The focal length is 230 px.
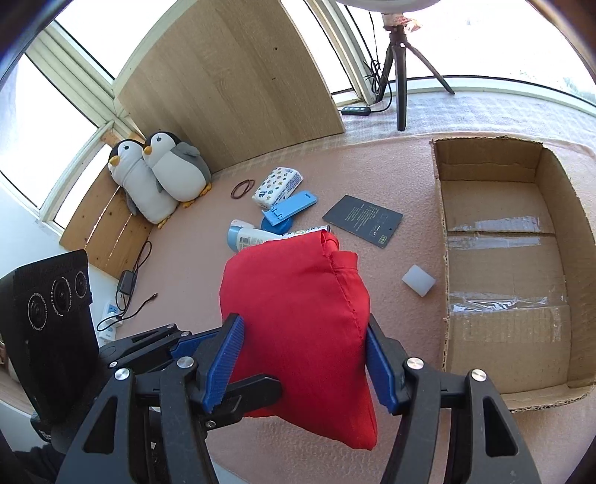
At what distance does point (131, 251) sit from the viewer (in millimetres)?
588

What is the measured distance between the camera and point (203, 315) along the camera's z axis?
0.336 metres

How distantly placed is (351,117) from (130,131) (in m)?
0.733

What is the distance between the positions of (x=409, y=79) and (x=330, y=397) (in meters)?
0.585

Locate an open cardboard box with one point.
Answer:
(551, 193)

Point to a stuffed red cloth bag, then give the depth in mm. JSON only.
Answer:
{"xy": [298, 298], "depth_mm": 102}

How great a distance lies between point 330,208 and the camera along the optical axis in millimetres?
314

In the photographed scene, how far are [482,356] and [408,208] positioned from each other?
0.187 m

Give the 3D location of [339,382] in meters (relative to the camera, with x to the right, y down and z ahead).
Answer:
(0.018, 0.055, 0.091)

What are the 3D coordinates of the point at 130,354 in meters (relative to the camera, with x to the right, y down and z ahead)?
(-0.110, 0.063, 0.111)

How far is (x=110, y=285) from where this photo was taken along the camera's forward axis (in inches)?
20.74

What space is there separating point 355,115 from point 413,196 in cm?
27.1

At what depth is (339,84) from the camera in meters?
0.423

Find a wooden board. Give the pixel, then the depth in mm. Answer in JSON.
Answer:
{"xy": [230, 82], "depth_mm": 351}

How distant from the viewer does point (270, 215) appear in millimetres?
334

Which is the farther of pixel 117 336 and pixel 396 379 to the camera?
pixel 117 336

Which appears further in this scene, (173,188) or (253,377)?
(173,188)

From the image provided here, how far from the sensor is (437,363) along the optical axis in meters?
0.165

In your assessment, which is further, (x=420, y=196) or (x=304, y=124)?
(x=304, y=124)

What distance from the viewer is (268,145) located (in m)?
0.467
